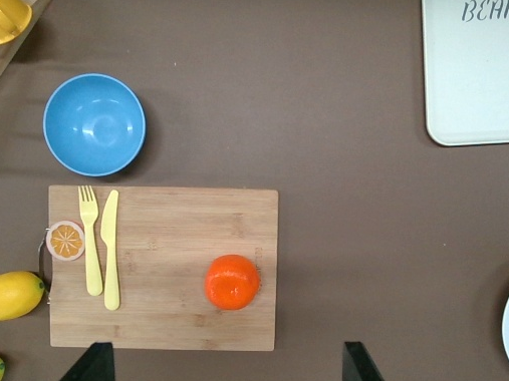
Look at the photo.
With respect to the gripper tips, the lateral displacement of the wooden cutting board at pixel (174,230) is 10.6 centimetres left.
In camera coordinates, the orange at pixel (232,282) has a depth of 50.3 centimetres.
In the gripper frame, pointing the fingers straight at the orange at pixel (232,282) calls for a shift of 1.8 centimetres left and 6.8 centimetres down.
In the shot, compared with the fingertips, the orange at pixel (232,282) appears higher.
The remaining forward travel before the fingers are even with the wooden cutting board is 39.7 centimetres.
